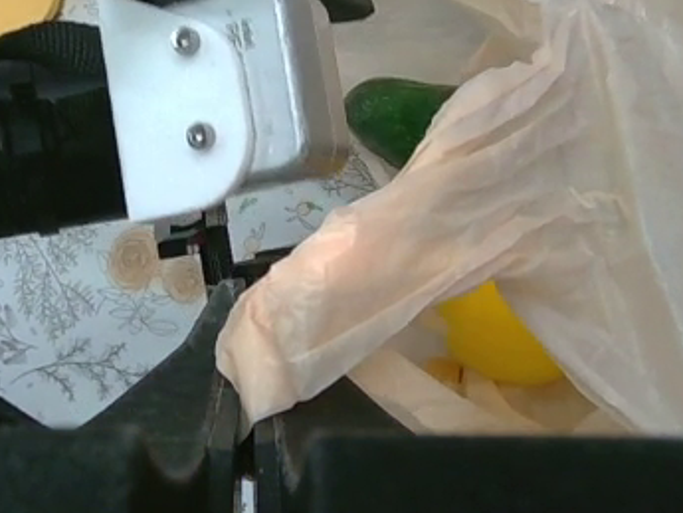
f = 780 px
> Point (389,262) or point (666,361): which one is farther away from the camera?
Point (666,361), by depth.
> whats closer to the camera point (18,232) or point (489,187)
It looks like point (489,187) is nearer.
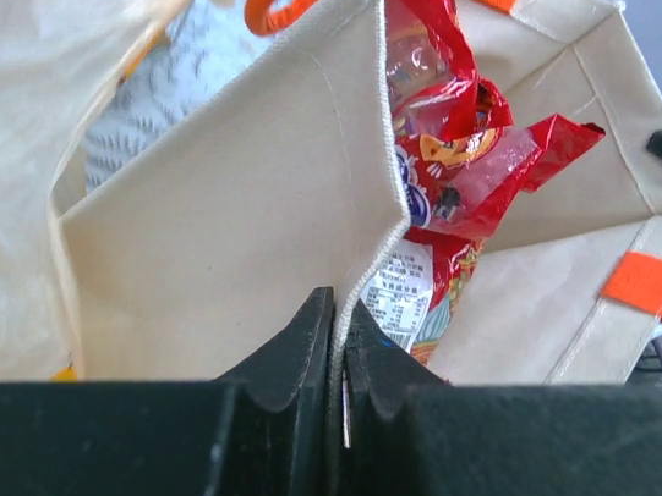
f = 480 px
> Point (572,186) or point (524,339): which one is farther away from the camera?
Point (572,186), by depth.
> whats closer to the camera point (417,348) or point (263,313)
It looks like point (263,313) is nearer.
